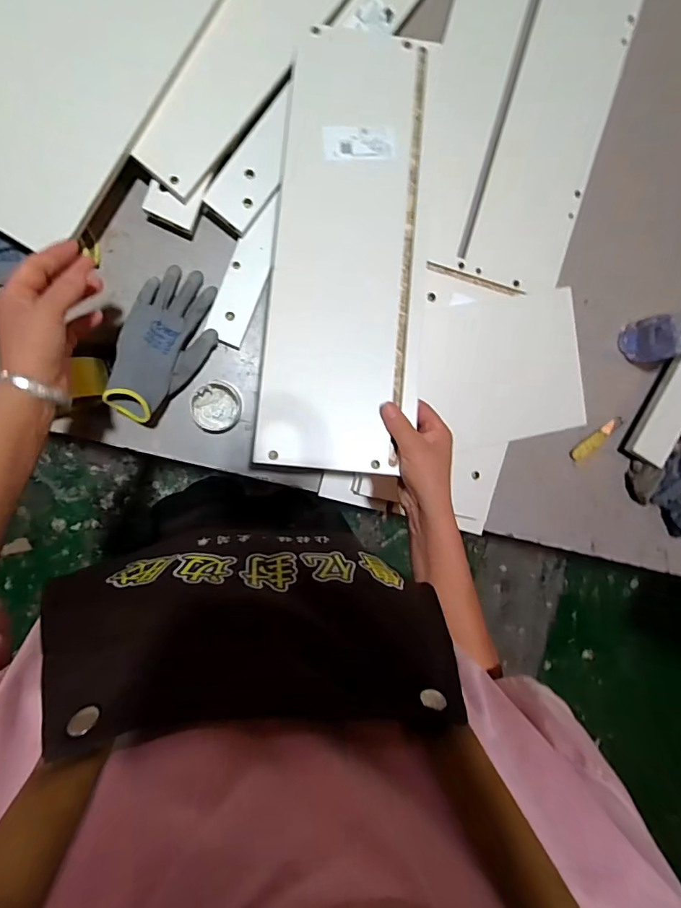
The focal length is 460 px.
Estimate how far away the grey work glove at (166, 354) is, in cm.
57.3
